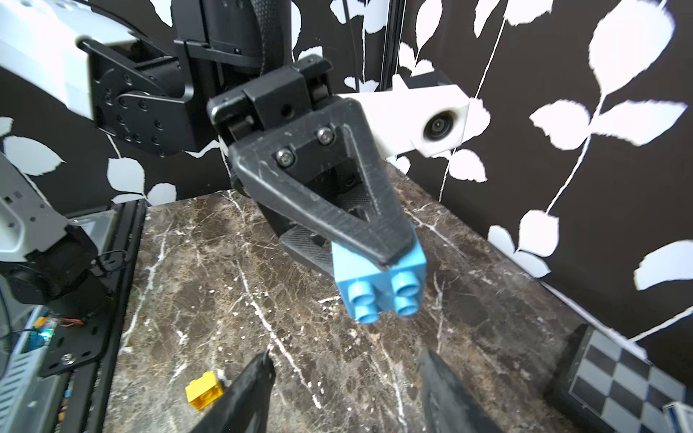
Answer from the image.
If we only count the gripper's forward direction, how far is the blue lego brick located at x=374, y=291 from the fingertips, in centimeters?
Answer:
0.6 cm.
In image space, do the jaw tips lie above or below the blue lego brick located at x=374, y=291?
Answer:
The jaw tips appear below the blue lego brick located at x=374, y=291 in the picture.
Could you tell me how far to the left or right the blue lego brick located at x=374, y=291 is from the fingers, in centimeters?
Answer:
For the blue lego brick located at x=374, y=291: 1.0 cm to the right.
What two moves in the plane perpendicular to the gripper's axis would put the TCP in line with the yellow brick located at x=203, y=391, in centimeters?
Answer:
Aligning the claw with the yellow brick located at x=203, y=391 in the gripper's own frame takes 17.6 cm to the left and 22.2 cm down.
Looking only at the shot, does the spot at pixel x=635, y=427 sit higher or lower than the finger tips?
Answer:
In the shot, the spot at pixel x=635, y=427 appears lower than the finger tips.
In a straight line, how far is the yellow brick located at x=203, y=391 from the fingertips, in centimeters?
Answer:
approx 30.7 cm
